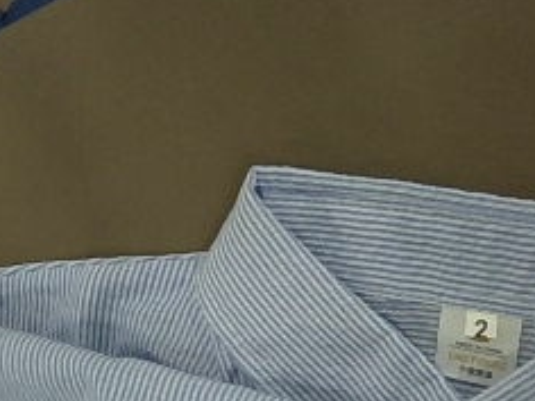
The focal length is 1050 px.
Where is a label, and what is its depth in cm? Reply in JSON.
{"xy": [477, 345], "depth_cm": 33.0}
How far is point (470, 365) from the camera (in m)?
0.332
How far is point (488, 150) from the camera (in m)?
0.322
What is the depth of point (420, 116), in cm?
32.7
